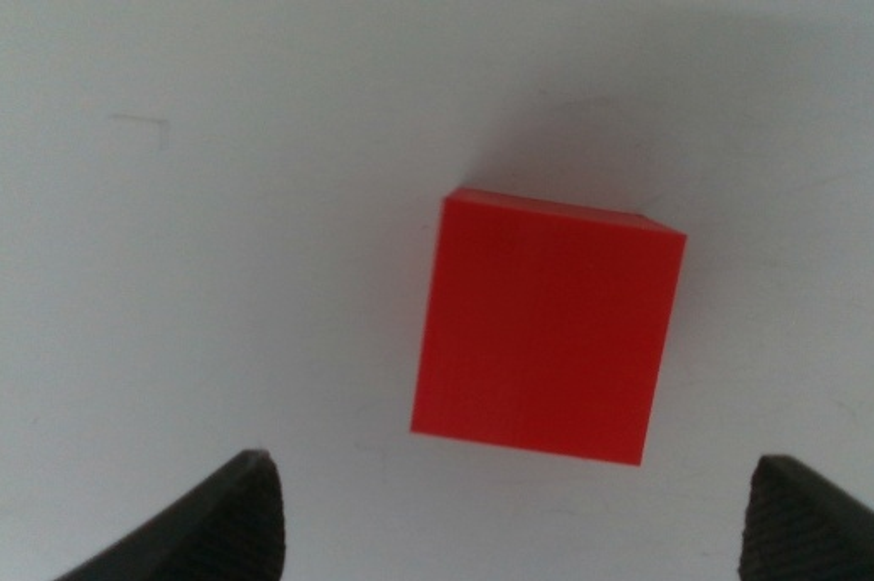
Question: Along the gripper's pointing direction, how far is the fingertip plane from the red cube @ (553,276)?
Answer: 1.7 inches.

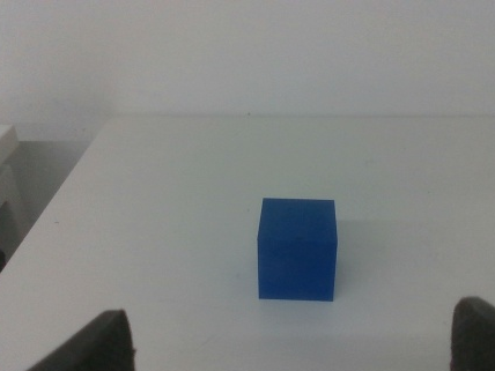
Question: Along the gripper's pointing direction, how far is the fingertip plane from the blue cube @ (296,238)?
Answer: 7.7 inches.

